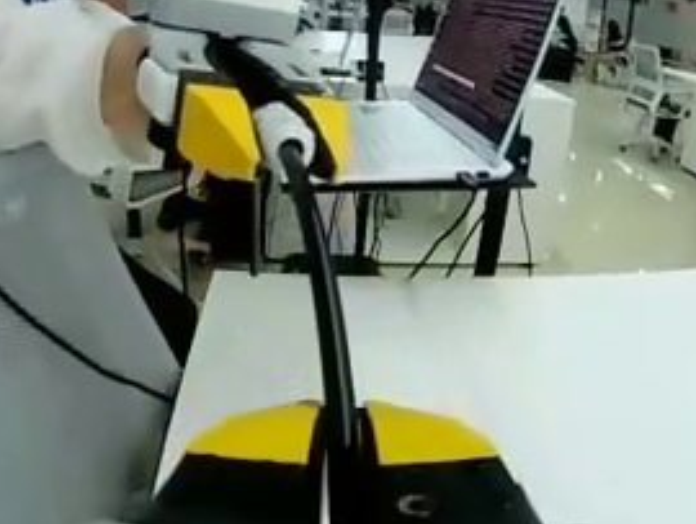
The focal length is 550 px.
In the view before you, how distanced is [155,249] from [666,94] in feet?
13.551

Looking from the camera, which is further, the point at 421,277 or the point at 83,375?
the point at 421,277

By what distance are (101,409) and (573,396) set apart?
41.4 cm

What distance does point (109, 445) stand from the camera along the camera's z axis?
1.230 ft

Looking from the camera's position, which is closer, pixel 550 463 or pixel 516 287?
pixel 550 463

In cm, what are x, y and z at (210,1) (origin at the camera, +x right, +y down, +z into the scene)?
(-6.5, -11.8, 22.4)

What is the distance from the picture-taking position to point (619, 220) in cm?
289.7

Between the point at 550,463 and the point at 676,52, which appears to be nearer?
the point at 550,463

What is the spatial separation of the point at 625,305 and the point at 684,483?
299mm

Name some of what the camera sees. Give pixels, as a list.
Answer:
- cable [320, 290]
- gland [279, 143]

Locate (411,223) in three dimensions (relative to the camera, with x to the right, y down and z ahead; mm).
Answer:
(285, -173, 2449)

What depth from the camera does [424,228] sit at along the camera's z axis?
2.426 meters

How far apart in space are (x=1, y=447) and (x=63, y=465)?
56mm

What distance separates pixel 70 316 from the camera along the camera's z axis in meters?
0.368

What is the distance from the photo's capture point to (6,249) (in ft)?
1.042

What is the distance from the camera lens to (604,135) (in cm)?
450.3

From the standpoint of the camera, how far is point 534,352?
21.58 inches

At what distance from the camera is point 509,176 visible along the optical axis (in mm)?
614
